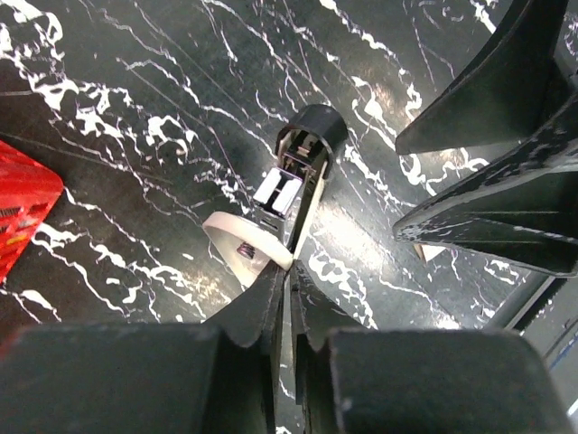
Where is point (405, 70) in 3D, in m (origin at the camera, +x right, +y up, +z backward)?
(0.111, 0.144, -0.336)

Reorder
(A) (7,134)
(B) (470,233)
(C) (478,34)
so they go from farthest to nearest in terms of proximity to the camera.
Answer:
(C) (478,34)
(A) (7,134)
(B) (470,233)

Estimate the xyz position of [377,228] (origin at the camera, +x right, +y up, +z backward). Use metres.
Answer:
(0.086, -0.008, -0.350)

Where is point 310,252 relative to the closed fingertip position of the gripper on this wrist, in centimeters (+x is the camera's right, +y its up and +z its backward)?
(2.1, -1.2, -19.2)

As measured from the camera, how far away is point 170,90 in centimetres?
30.3

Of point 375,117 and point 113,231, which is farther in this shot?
point 375,117

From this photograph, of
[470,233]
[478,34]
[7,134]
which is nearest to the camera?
[470,233]

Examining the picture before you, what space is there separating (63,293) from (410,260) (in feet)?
1.078

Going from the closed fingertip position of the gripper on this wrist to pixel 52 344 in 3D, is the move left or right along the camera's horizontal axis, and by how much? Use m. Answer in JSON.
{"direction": "left", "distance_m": 0.021}

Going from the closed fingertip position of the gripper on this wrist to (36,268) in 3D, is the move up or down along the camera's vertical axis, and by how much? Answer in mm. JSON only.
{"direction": "down", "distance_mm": 22}

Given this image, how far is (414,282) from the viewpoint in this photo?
1.198ft

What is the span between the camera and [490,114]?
0.203m

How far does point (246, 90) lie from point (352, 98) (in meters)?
0.100

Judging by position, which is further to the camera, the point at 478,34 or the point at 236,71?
the point at 478,34

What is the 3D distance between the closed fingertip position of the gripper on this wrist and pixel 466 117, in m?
0.146

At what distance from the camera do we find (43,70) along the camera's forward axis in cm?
28.4

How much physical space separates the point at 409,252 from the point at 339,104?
6.44 inches

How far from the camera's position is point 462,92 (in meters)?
0.197

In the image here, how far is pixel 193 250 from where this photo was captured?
12.70 inches

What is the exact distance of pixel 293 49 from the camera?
1.037 ft

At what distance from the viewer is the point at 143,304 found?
1.051 feet

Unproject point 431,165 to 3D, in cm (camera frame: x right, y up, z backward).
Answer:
(14.1, 5.5, -35.2)

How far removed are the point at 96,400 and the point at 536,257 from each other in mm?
184

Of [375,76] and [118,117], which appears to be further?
[375,76]

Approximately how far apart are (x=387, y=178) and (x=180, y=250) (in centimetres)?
20.9

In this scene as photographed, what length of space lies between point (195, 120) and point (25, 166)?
0.430 ft

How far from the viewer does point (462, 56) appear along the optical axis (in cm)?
34.4
